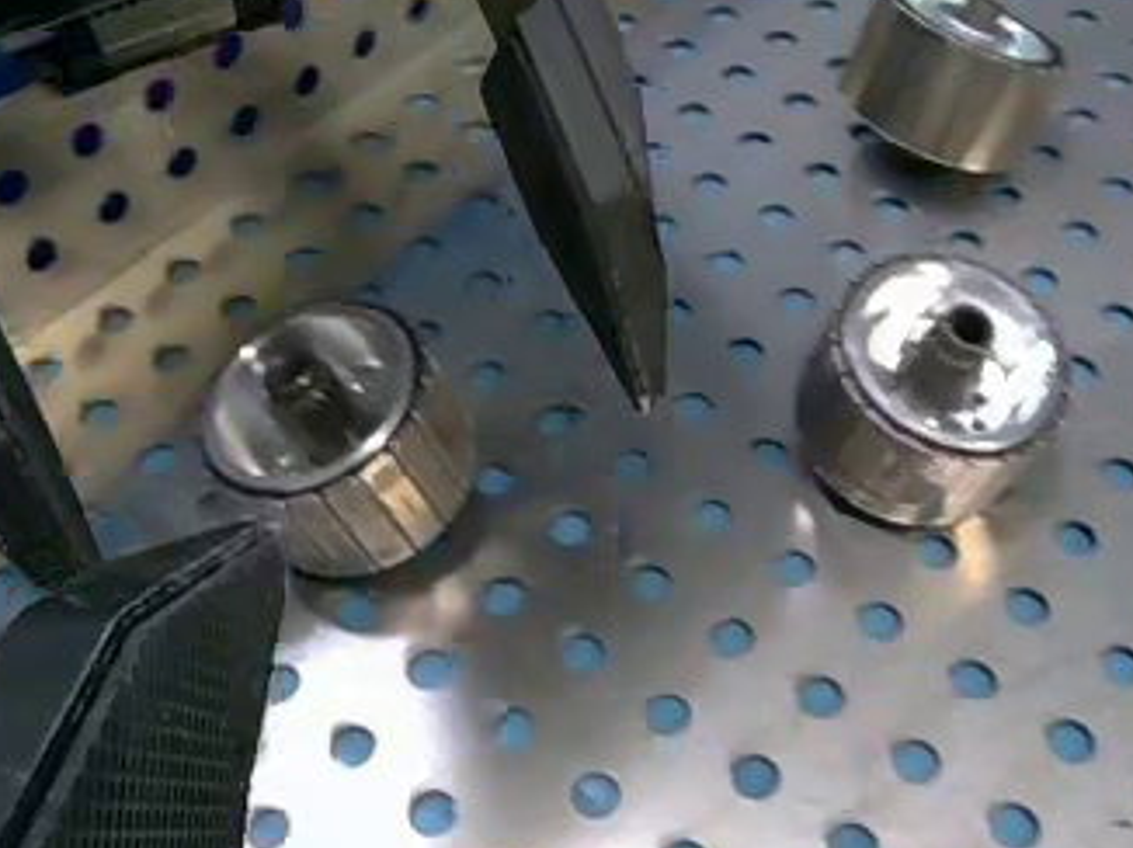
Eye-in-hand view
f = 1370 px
- What gripper opening do I need for the shiny metal roller at (947, 74), in centimeters? Number only.
= 3.6
- The shiny metal roller at (947, 74) is how far from the camera, in centimeters? Number only.
= 23.8
